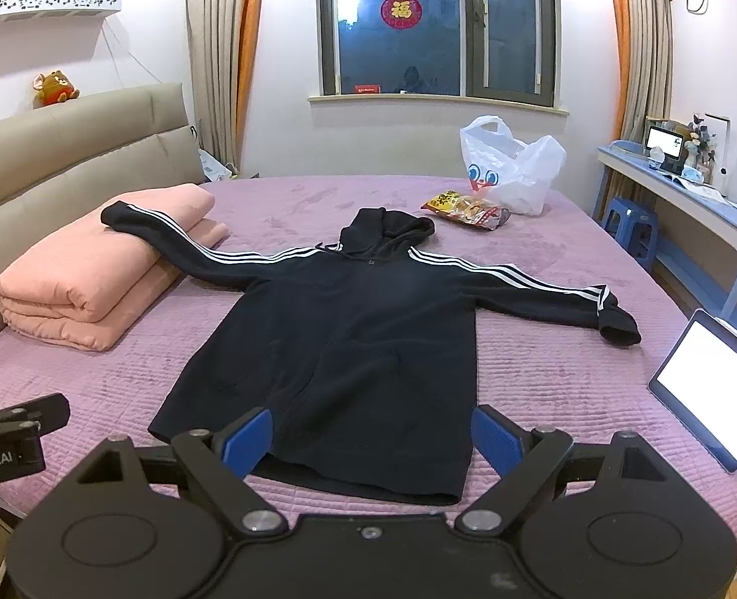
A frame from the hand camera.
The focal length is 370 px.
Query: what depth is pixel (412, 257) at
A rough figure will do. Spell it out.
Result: Ninety-one centimetres
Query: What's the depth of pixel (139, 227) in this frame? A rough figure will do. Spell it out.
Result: Seventy-seven centimetres
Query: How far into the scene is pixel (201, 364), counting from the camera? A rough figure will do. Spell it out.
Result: Fifty-seven centimetres
